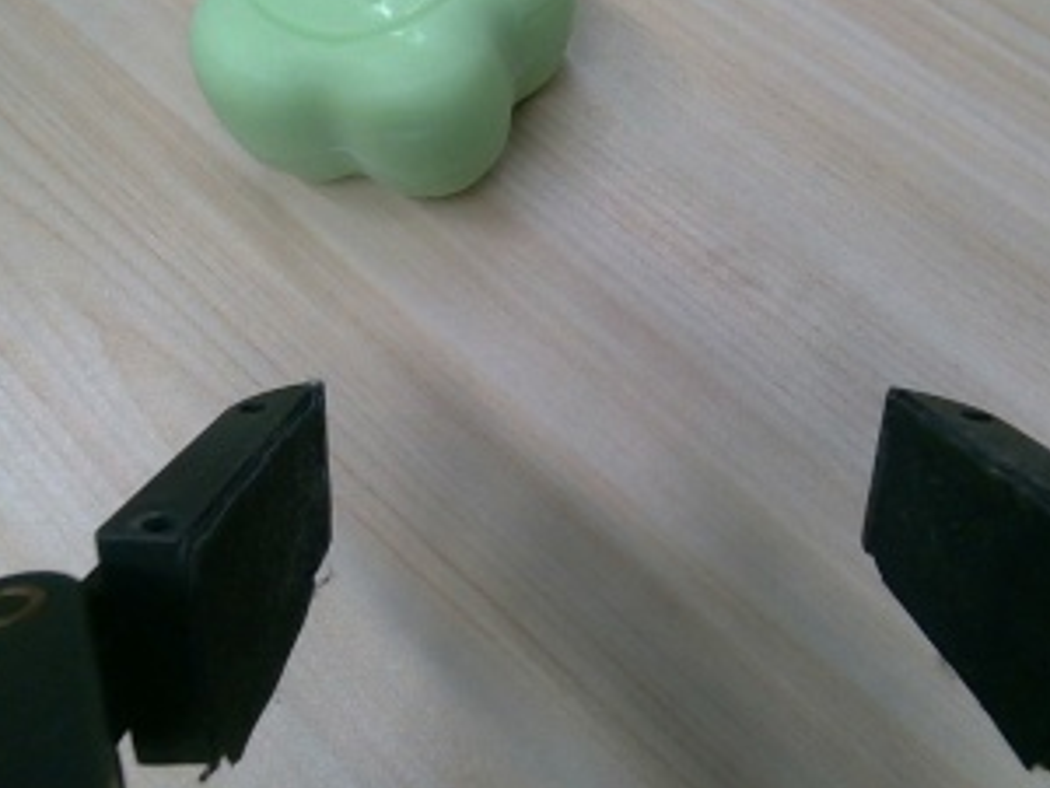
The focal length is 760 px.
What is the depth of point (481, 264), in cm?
14.5
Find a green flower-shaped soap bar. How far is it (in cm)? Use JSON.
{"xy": [372, 50], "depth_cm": 11.4}
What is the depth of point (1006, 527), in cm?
7.2
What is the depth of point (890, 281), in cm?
14.0
